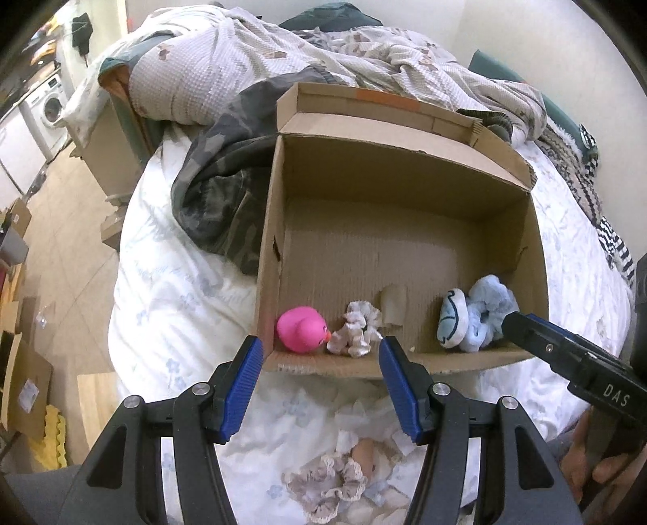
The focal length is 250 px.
Query: Give the 3D distance separating the open cardboard box at 404,210 and the point at 416,217.
Result: about 1.7 cm
Query: I want to know how far the point at 164,298 is from the point at 120,270.
Result: about 10.2 cm
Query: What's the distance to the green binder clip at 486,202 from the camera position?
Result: green binder clip not found
Query: I'd like the distance from the camera to the point at 483,160.
Result: about 24.6 cm
Query: Depth to the pink duck toy, please.
Result: about 21.4 cm
